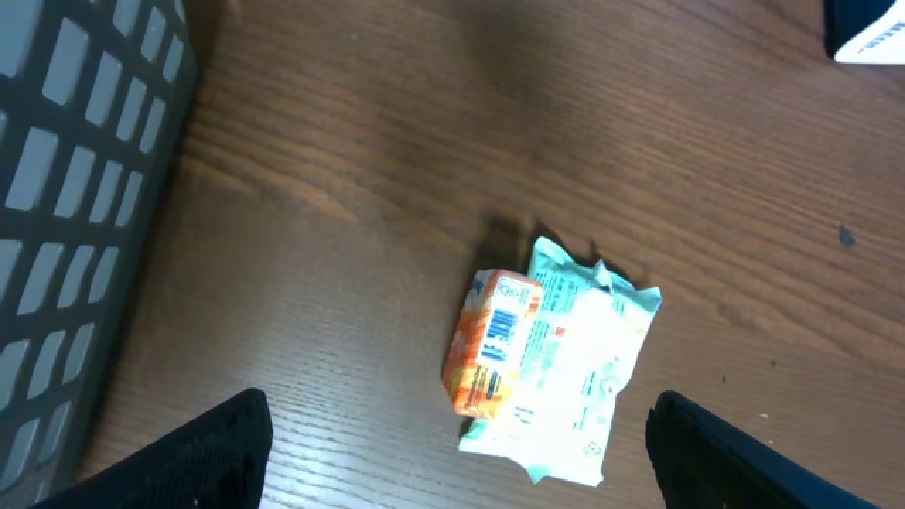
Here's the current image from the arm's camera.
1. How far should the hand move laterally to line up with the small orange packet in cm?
right: 1.4cm
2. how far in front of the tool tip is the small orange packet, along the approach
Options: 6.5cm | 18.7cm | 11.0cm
11.0cm
